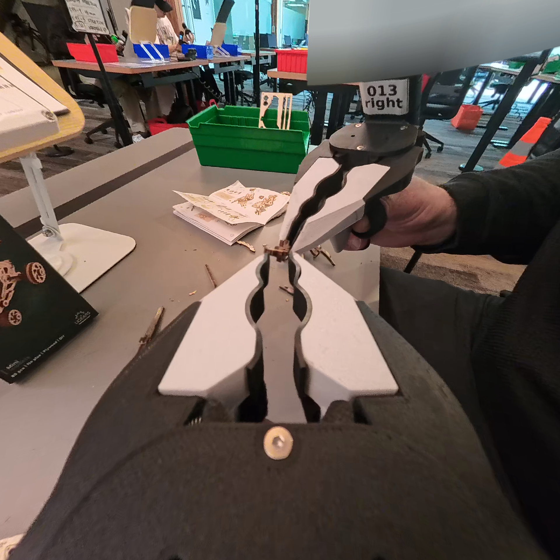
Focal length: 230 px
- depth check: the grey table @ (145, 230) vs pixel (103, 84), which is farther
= pixel (103, 84)
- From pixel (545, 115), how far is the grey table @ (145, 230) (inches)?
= 151.7
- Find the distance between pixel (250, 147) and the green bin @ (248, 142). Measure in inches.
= 0.5
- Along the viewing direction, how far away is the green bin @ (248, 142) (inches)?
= 22.5
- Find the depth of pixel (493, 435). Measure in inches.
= 8.6
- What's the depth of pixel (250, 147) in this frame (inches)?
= 22.8
